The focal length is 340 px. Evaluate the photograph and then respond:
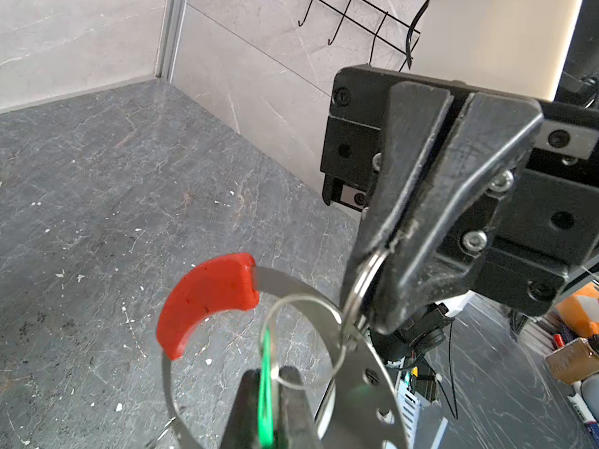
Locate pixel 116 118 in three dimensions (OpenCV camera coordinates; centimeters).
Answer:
(-38.9, -21.2, 68.5)

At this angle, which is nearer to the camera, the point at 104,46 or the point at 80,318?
the point at 80,318

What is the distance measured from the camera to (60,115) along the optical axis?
62.0 cm

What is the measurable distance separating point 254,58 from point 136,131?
1.061 feet

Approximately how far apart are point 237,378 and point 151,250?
0.722 ft

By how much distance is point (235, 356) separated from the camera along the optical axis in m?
0.481

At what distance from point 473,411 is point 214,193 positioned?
56.1 centimetres

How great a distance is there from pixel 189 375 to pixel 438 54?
0.431 meters

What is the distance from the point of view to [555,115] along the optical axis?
0.412 ft

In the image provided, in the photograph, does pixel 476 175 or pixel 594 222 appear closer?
pixel 476 175

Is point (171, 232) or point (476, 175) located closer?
point (476, 175)

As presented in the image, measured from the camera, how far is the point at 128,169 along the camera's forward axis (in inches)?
23.93

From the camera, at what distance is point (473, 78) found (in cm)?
13.6

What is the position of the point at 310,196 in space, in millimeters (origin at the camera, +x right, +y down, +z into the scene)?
(22, -64, 798)

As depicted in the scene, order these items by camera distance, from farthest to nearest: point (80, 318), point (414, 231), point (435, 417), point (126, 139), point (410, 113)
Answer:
point (126, 139) > point (435, 417) > point (80, 318) > point (410, 113) > point (414, 231)

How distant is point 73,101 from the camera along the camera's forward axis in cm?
66.2

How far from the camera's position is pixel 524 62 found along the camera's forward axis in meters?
0.124

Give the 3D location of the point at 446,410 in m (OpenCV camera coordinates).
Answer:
(0.224, 0.266, 0.579)

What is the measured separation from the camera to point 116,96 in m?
0.732

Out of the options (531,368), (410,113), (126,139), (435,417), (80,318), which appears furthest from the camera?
(531,368)

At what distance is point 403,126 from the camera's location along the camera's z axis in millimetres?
109

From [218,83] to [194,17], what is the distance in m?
0.160

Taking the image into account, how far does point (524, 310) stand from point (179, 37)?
95.4 centimetres
